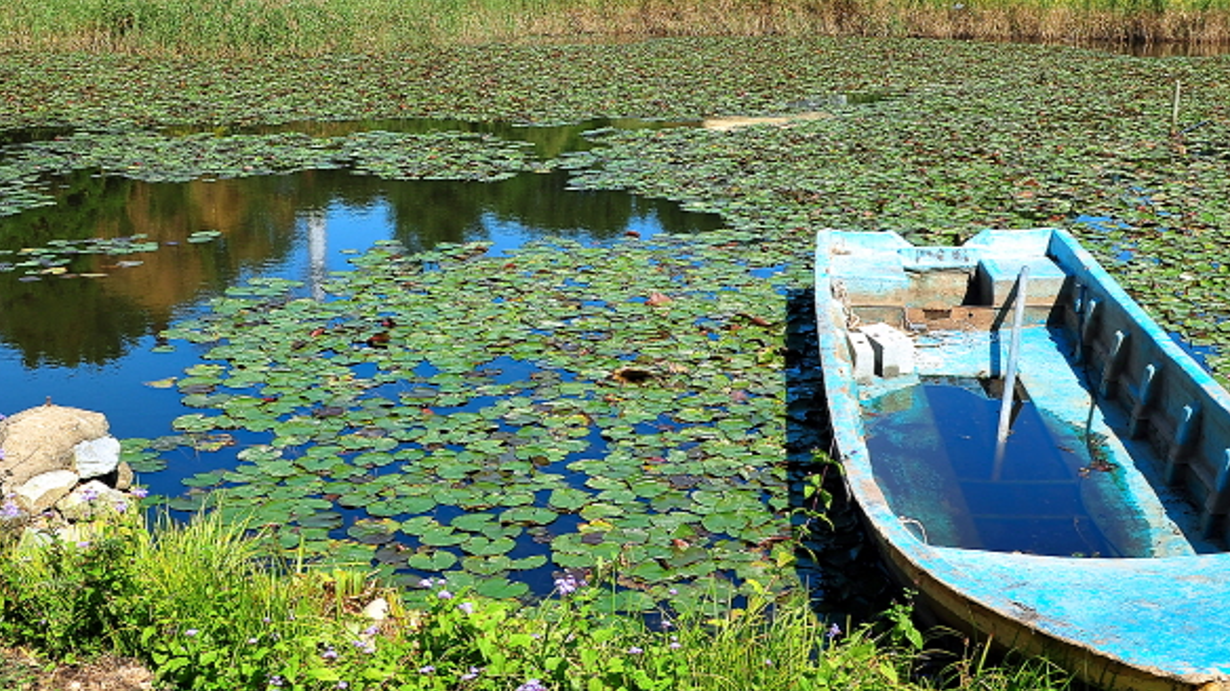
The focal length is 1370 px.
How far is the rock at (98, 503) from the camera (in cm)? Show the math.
Edge pixels: (54, 508), (132, 497)
True size ≈ 29.7 cm
Size in the image = √((132 - 54)² + (508 - 497)²) = 79 px
Distance from the camera = focal length × true size / size in the image = 1370 × 29.7 / 79 = 515.1 cm
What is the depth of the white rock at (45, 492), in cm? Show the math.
Edge pixels: (17, 505), (75, 471)
True size ≈ 25.4 cm
Size in the image = √((75 - 17)² + (505 - 471)²) = 67 px
Distance from the camera = focal length × true size / size in the image = 1370 × 25.4 / 67 = 519.4 cm
